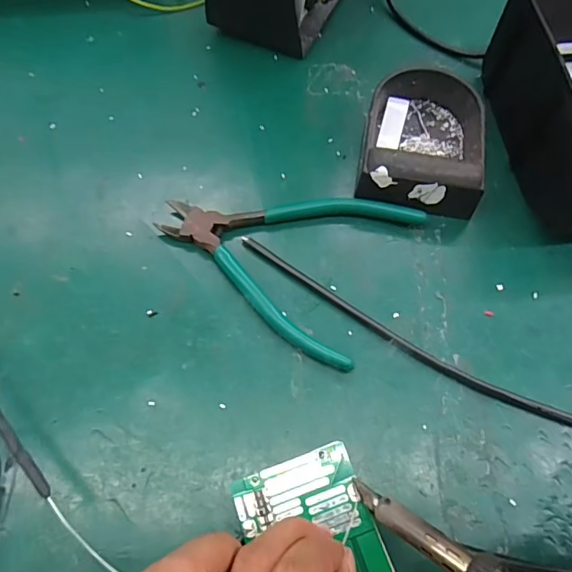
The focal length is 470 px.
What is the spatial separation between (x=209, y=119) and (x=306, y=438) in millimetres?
235

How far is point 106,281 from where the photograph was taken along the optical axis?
0.961 feet

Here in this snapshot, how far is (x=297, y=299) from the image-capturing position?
0.936 feet

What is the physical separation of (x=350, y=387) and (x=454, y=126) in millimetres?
202

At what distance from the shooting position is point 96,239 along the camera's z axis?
303mm

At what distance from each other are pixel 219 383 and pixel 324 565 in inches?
4.38

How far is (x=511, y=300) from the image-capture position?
28.4 cm

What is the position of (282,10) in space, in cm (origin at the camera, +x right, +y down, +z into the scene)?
(-0.2, -19.6, 33.6)

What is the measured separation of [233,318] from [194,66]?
214 millimetres

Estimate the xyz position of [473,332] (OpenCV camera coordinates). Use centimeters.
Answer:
(11.0, 2.7, 27.7)

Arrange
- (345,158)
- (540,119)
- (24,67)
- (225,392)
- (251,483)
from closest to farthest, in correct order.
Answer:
(251,483) → (225,392) → (540,119) → (345,158) → (24,67)

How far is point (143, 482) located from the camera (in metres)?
0.24

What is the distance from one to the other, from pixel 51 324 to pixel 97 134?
0.15m

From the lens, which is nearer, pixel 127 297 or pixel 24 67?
pixel 127 297

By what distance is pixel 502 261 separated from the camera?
29.7cm

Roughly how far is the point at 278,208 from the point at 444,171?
103 mm

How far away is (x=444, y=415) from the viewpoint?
0.26 m

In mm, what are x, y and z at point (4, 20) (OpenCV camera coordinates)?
(-234, -221, 394)

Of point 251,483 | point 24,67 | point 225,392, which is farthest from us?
point 24,67

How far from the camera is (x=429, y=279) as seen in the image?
29.1cm

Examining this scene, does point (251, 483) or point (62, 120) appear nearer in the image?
point (251, 483)

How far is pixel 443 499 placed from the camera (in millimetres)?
238

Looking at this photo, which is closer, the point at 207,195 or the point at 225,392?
the point at 225,392
